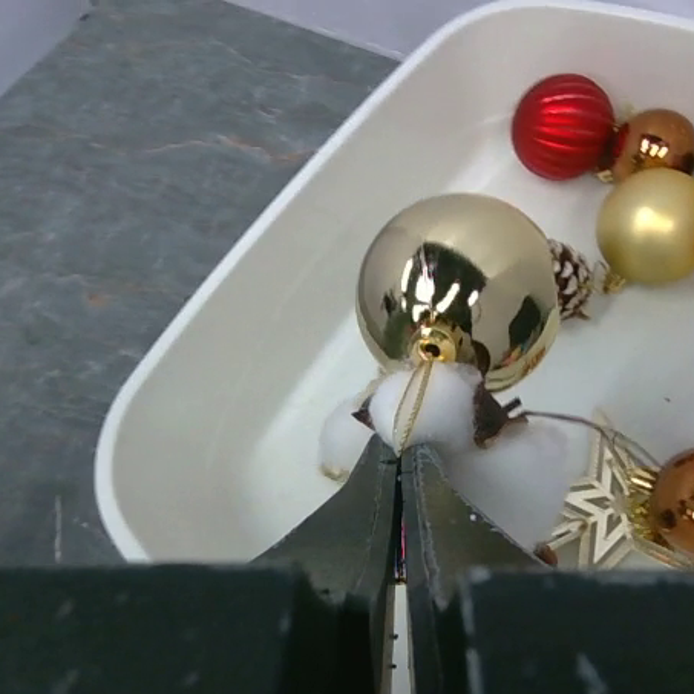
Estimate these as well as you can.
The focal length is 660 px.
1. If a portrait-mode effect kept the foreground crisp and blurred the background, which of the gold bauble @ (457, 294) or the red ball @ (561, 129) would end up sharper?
The gold bauble
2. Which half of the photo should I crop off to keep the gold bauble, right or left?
Left
